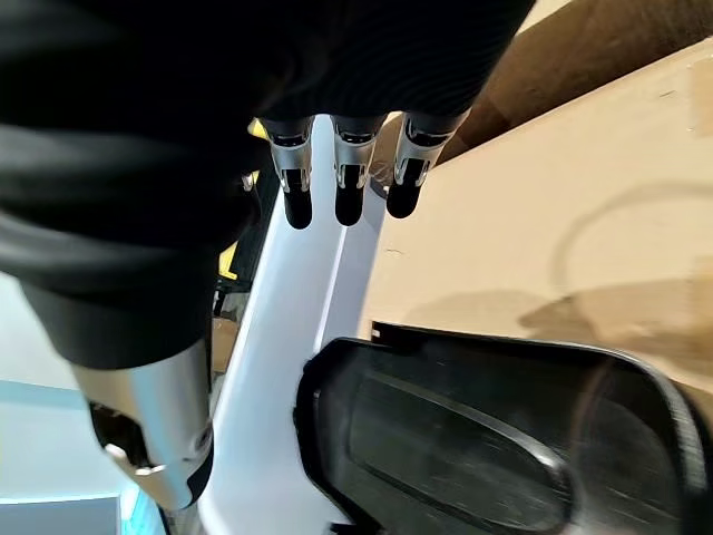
Measured from the camera, the point at (702,333) is 11 centimeters away.
Measured from the camera, the point at (132,400) is 6 centimeters away.
The point at (342,55) has a depth from the camera of 6 centimeters.
The estimated depth of the point at (523,19) from the camera is 7 centimeters.
From where the picture was taken, the point at (390,57) is about 7 centimeters away.
A straight line from the point at (342,55) to the point at (132,400) would be 7 centimeters long.
